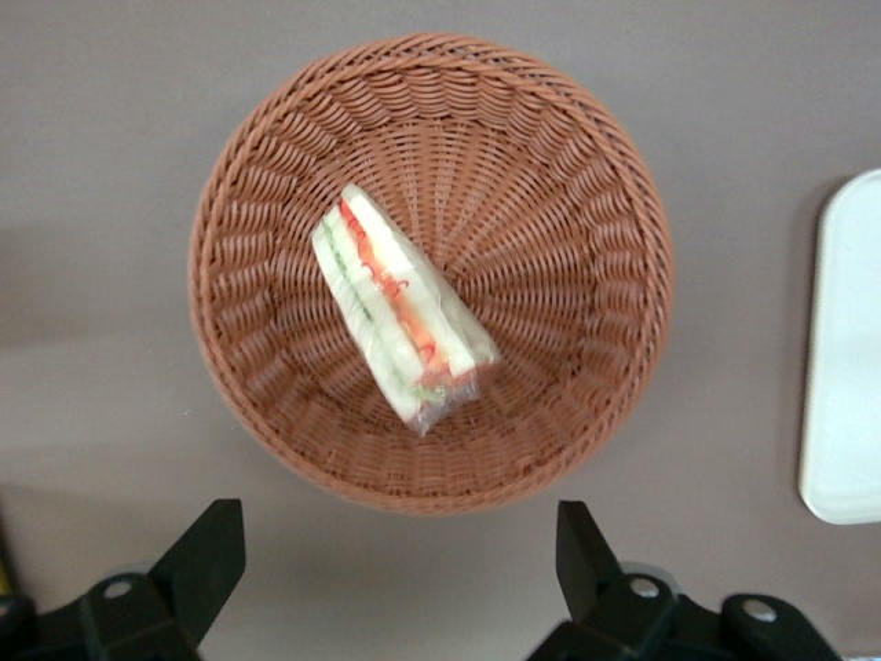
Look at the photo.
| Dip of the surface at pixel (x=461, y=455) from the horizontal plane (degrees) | 58° |
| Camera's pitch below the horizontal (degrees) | 75° |
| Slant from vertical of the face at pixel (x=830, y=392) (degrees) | 88° |
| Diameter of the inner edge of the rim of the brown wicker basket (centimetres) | 27 cm |
